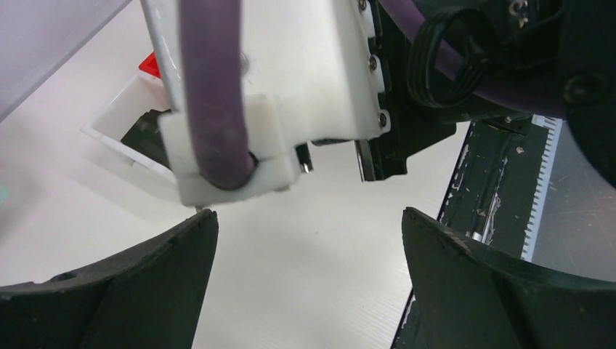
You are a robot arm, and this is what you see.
Along the camera's viewing axis, the spot at pixel [187, 227] is 117 millimeters out.
From the camera, the spot at pixel [244, 256] is more distant than the spot at pixel [493, 110] by 313 millimeters.
Behind the spot at pixel [264, 20], at a greater camera distance, sits the spot at pixel [29, 226], by 378 millimeters.
The camera is separated from the spot at pixel [463, 222] by 444 millimeters.
In the real scene, the spot at pixel [75, 219] and the spot at pixel [463, 222] are separated by 557 millimeters, point to point.
The spot at pixel [75, 219] appears at a camera distance of 450 millimeters.
The Euclidean distance from the spot at pixel [187, 227] to the spot at pixel [493, 110] measures 121 millimeters.
